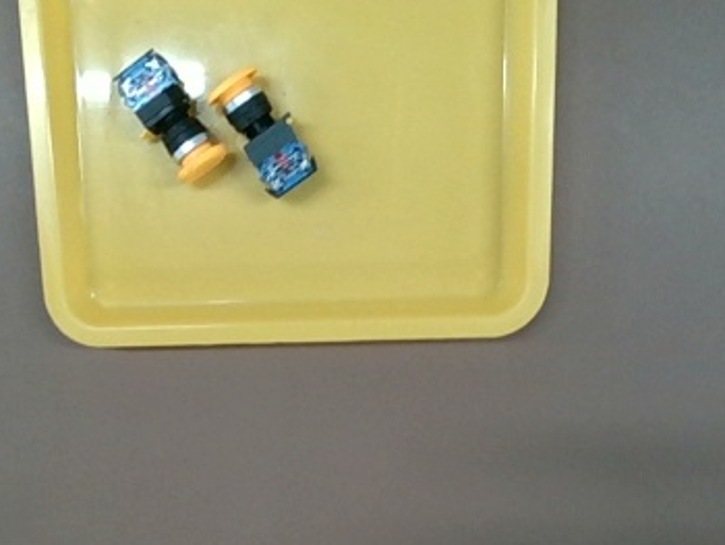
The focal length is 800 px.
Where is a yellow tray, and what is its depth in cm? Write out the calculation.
Location: (396, 21)
Edges: (31, 131), (551, 116)
Size in the image = sqrt((551 - 31)**2 + (131 - 116)**2) = 520 px
Real size ~ 33.4 cm
Distance from the camera = focal length * real size / size in the image = 800 * 33.4 / 520 = 51.4 cm
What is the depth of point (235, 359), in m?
0.564
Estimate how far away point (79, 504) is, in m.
0.592
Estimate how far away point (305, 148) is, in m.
0.508
